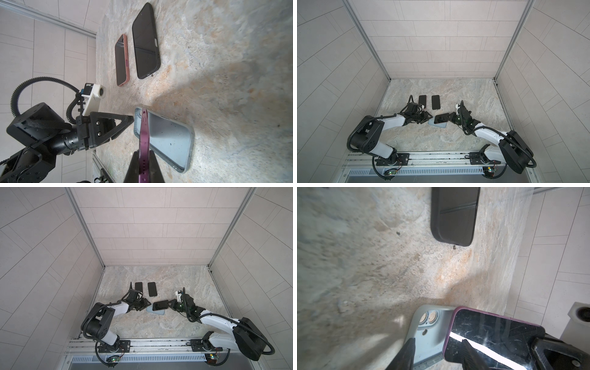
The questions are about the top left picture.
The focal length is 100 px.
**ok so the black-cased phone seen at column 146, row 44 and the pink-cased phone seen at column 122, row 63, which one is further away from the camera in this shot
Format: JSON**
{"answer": "pink-cased phone"}

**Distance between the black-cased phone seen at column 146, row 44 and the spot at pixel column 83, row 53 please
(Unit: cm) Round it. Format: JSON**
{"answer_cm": 61}

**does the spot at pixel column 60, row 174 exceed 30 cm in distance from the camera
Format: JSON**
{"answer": true}

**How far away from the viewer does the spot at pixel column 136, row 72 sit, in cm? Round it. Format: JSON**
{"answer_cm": 28}

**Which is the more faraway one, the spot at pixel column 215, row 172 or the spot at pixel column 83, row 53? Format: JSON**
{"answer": "spot at pixel column 83, row 53"}

